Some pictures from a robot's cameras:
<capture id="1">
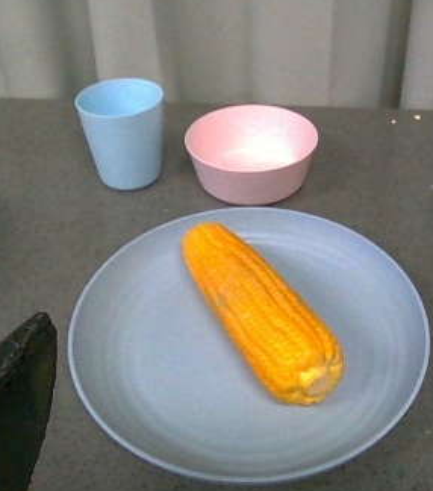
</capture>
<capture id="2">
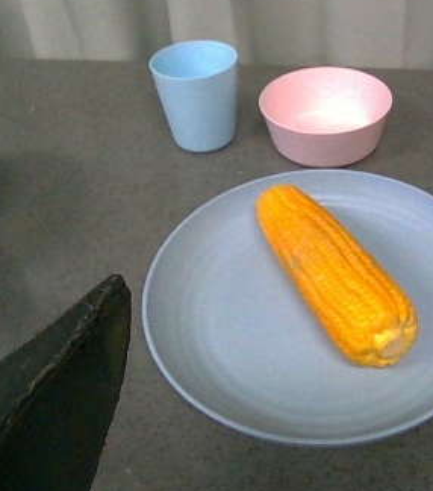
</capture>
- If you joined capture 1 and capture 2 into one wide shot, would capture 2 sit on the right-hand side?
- no
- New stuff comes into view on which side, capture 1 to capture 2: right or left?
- left
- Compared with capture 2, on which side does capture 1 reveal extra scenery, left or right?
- right
